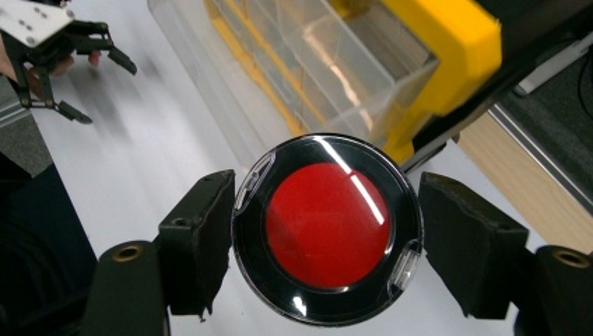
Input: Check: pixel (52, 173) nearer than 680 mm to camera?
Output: Yep.
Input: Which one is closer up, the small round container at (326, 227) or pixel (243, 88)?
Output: The small round container at (326, 227).
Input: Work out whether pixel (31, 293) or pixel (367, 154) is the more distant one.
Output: Pixel (31, 293).
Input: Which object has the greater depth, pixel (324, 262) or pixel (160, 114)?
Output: Pixel (160, 114).
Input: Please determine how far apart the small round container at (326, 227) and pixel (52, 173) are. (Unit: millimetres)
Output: ~620 mm.
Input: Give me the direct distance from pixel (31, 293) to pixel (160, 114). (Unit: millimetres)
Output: ~316 mm.
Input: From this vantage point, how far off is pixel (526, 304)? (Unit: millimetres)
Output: ~61 mm.
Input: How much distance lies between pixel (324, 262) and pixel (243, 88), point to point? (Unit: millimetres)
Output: ~433 mm.
